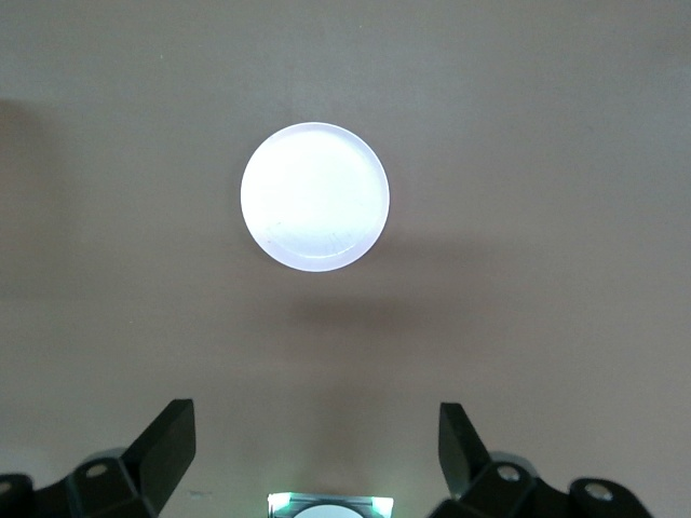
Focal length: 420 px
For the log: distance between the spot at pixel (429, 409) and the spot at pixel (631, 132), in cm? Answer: The estimated distance from the spot at pixel (631, 132) to the spot at pixel (429, 409) is 45.3 cm.
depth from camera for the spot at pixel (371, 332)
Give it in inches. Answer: Seen from the camera, the spot at pixel (371, 332) lies at a depth of 22.8 in.
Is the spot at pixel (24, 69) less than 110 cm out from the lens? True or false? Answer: true
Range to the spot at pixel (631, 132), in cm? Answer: The camera is separated from the spot at pixel (631, 132) by 51.2 cm.
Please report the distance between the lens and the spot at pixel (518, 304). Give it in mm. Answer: Seen from the camera, the spot at pixel (518, 304) lies at a depth of 567 mm.
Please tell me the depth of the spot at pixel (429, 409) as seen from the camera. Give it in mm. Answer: Seen from the camera, the spot at pixel (429, 409) lies at a depth of 608 mm.
